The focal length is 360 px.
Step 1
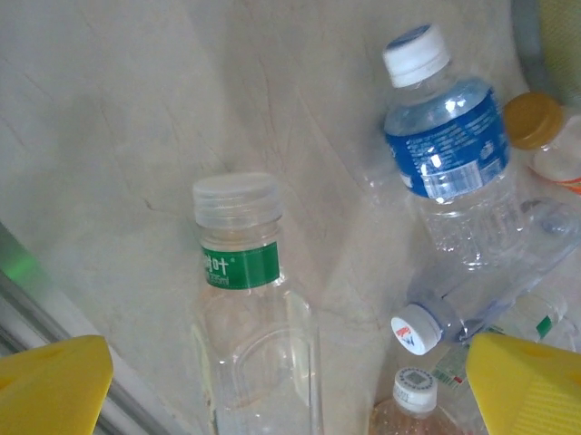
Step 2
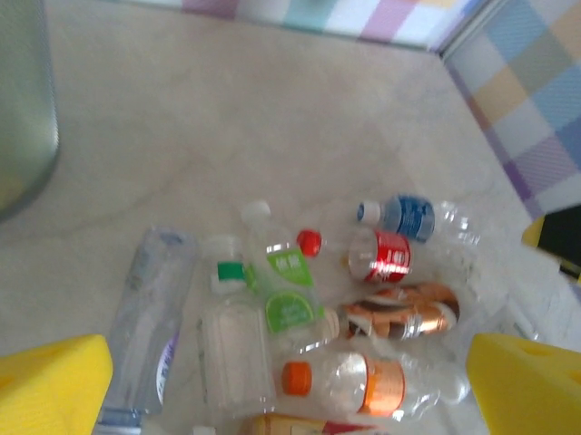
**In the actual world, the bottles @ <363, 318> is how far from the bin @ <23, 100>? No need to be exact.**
roughly 352 mm

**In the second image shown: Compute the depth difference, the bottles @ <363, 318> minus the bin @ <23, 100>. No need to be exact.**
roughly 127 mm

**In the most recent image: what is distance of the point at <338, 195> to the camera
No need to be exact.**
roughly 491 mm

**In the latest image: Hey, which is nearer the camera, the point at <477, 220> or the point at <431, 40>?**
the point at <477, 220>

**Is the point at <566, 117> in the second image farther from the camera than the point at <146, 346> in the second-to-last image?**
yes

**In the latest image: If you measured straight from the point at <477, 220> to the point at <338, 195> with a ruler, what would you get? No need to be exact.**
roughly 262 mm

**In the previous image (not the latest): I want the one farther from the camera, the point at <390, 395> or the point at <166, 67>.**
the point at <390, 395>

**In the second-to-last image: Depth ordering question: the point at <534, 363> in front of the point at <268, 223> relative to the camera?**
yes

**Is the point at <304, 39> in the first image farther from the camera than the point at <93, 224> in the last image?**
no

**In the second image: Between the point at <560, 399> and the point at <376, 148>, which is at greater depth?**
the point at <376, 148>

